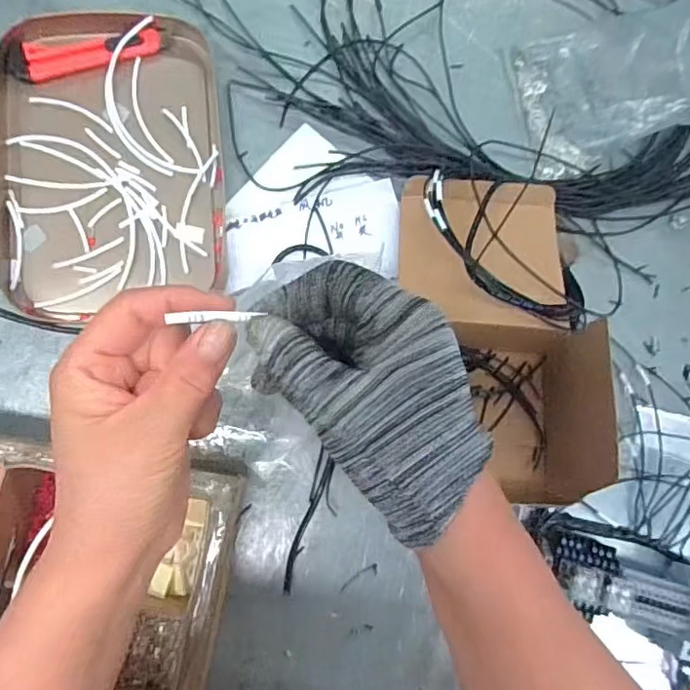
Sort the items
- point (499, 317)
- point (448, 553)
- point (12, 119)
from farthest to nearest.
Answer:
point (12, 119) > point (499, 317) > point (448, 553)

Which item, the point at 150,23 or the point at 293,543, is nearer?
the point at 293,543

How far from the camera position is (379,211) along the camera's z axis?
585 mm

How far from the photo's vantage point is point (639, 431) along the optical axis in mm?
581

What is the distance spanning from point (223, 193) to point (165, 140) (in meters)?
0.081

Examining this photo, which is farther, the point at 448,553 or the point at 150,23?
the point at 150,23

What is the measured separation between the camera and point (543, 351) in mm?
561

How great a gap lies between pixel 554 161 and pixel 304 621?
52.5 centimetres

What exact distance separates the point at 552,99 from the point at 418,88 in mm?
142

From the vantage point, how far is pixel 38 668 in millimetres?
237

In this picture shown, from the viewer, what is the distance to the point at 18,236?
21.69 inches

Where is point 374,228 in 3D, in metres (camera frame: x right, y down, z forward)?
(0.030, -0.117, 0.581)

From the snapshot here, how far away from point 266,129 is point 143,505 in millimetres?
461

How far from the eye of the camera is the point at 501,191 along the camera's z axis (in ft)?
1.870

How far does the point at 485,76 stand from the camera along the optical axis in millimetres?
630

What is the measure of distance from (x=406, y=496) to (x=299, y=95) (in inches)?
20.03

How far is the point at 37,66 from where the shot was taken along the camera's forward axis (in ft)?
1.889

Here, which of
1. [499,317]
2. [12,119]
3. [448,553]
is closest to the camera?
[448,553]

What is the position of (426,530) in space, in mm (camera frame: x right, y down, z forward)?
(32, 72, 219)

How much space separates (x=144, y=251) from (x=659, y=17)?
23.45 inches

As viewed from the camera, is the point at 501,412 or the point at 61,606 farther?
the point at 501,412

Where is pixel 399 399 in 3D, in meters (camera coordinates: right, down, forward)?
(0.021, 0.021, 0.219)

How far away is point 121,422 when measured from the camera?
23.9cm
